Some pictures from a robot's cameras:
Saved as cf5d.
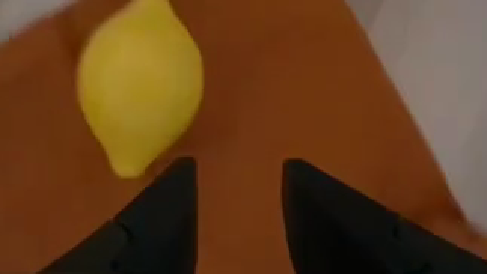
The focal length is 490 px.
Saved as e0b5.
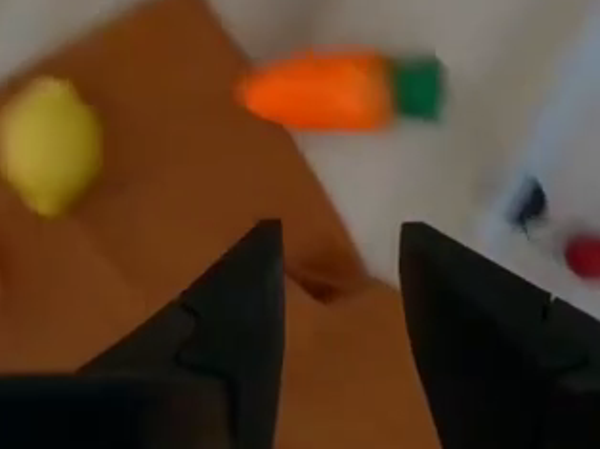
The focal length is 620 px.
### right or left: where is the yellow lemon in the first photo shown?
left

